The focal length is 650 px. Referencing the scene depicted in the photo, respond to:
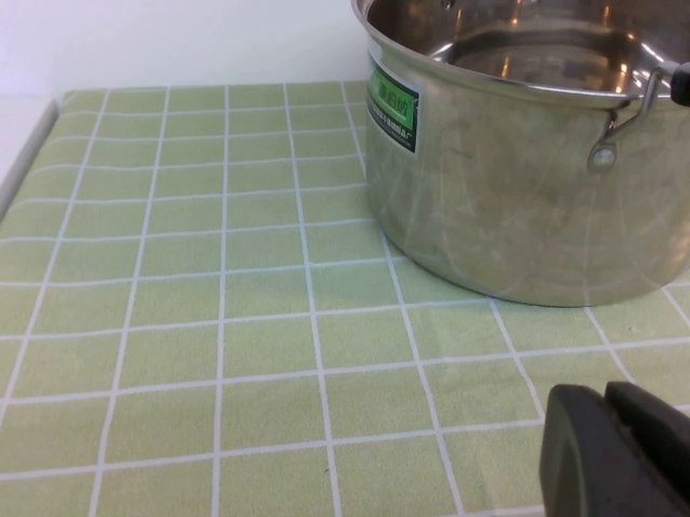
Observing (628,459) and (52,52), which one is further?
(52,52)

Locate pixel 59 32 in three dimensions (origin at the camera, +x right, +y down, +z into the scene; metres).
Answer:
(-0.240, -0.201, 0.561)

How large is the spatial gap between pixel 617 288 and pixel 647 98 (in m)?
0.12

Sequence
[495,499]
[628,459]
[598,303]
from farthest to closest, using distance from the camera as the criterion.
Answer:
[598,303] → [495,499] → [628,459]

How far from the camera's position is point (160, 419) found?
310mm

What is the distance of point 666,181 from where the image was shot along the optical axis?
304 mm

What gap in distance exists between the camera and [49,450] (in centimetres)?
29.9

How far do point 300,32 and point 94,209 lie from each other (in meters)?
0.25

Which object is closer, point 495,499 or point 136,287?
point 495,499

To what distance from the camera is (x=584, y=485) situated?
0.08 metres

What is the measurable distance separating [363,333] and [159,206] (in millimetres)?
188

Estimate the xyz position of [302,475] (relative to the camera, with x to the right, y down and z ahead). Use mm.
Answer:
(-17, 91, 285)

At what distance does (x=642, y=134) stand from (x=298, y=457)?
206 mm

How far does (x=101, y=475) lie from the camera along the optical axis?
0.946 feet

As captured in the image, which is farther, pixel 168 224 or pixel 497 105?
pixel 168 224

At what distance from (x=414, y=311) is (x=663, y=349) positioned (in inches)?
5.06

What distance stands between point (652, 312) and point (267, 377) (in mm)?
212

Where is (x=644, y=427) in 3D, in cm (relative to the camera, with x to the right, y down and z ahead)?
(4.3, 2.3, 9.4)

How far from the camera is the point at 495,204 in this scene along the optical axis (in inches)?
12.88

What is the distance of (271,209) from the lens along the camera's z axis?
1.466 feet

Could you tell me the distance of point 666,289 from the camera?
37.4cm

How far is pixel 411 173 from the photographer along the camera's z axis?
0.36 meters

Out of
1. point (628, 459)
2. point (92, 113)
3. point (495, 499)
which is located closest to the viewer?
point (628, 459)
